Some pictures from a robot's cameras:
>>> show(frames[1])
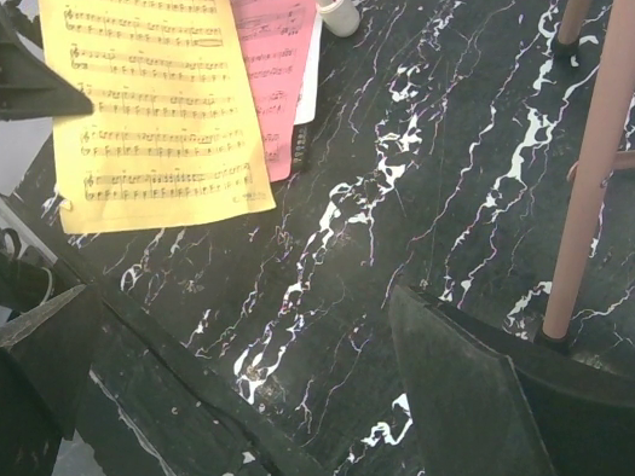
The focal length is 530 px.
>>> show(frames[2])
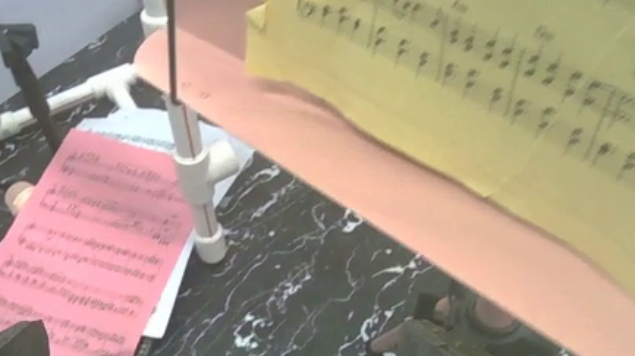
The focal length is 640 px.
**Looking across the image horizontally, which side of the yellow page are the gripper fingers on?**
left

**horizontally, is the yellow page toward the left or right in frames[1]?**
left

